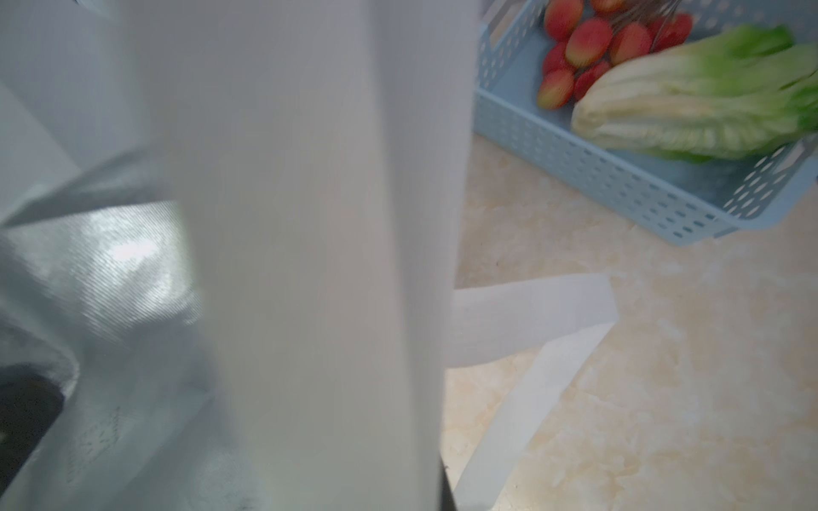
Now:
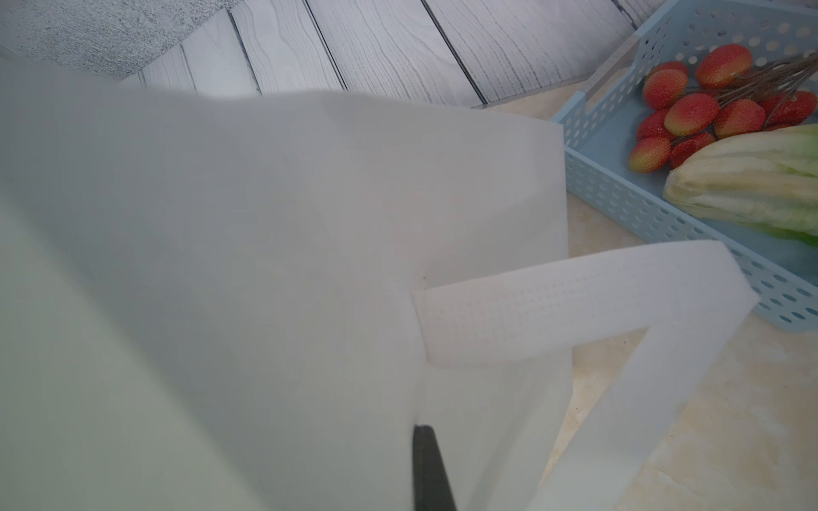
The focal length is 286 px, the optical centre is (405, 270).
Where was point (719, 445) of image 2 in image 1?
[634, 358]
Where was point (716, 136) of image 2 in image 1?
[611, 63]
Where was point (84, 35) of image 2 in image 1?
out of view
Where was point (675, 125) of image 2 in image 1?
[575, 55]
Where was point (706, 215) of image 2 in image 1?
[609, 145]
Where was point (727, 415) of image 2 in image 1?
[638, 330]
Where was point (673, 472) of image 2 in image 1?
[599, 391]
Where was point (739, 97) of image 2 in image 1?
[629, 21]
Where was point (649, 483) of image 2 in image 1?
[580, 407]
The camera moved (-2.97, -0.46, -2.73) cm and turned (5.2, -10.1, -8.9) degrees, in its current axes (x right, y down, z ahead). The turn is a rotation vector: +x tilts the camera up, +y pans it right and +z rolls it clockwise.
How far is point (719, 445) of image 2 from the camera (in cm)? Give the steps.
In image 1: (634, 358)
Lens distortion: small, but non-square pixels can throw off triangulation
Depth by eye ~ 25.5 cm
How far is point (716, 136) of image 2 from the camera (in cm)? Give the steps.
In image 1: (611, 63)
Lens distortion: small, but non-square pixels can throw off triangulation
Depth by eye ~ 29.4 cm
